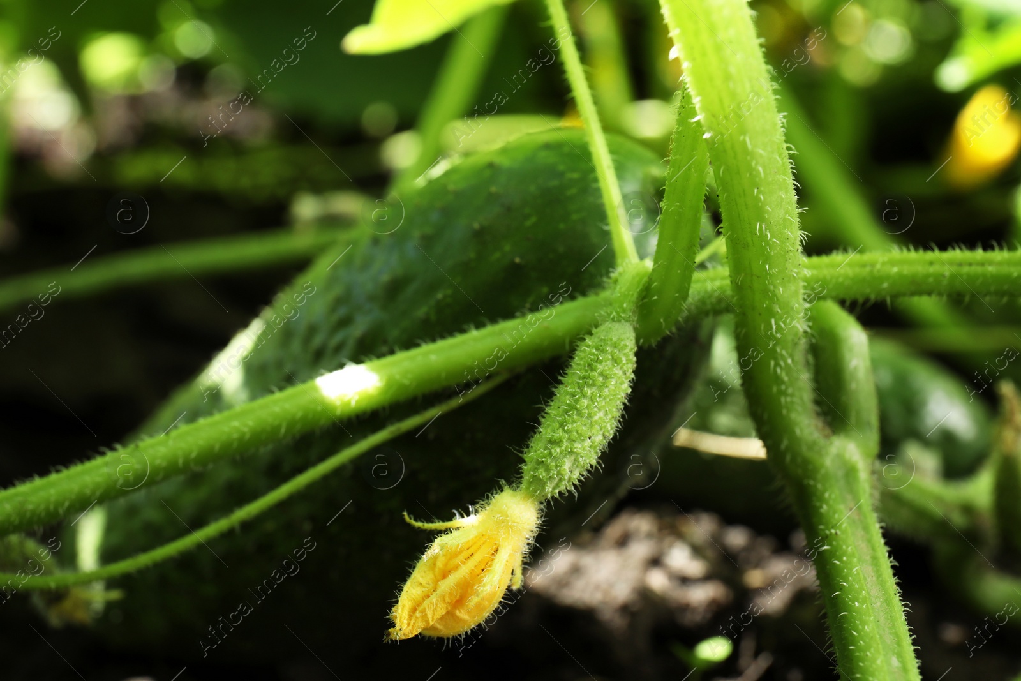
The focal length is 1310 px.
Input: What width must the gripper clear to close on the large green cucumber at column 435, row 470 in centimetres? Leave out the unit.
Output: 6.5
